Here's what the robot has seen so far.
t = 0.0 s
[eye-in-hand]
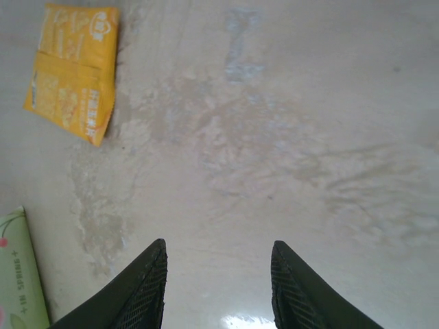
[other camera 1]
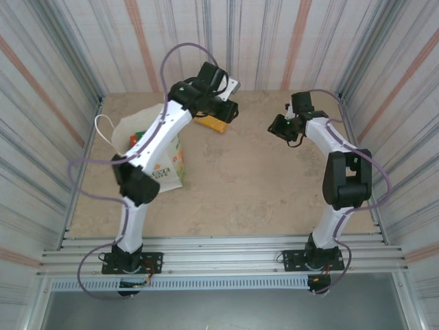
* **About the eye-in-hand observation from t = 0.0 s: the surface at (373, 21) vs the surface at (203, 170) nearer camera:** the surface at (373, 21)
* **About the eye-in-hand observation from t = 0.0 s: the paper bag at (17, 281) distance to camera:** 34.2 centimetres
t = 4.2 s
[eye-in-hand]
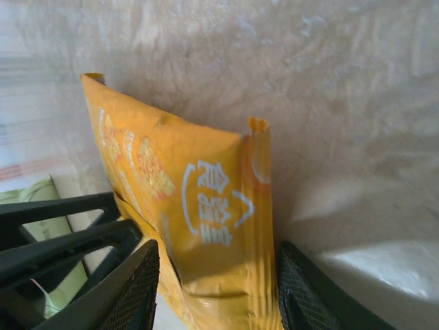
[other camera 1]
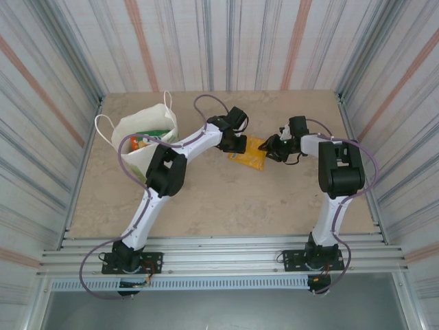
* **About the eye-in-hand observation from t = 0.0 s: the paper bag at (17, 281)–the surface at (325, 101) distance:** 41.3 centimetres
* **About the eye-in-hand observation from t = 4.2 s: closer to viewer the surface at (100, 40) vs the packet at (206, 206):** the packet at (206, 206)
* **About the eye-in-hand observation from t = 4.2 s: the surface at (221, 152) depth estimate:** 7.4 centimetres
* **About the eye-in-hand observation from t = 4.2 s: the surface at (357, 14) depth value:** 6.0 centimetres
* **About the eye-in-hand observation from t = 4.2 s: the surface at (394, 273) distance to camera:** 7.0 centimetres
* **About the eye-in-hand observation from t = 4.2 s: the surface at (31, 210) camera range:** 15.8 centimetres
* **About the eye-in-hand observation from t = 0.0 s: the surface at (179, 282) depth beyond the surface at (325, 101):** 7.3 centimetres
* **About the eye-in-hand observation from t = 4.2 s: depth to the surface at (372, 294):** 7.6 centimetres
